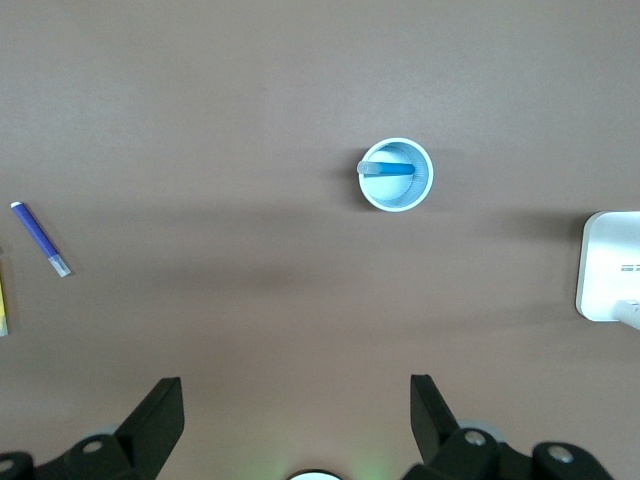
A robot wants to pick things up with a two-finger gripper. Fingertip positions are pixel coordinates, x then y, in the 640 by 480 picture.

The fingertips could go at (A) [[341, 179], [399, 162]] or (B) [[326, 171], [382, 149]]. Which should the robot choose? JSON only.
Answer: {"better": "A", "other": "slips"}

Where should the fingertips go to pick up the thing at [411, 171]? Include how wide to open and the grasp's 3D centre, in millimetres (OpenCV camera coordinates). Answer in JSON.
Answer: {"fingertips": [[345, 184], [397, 176]], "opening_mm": 67, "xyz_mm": [63, -78, 498]}

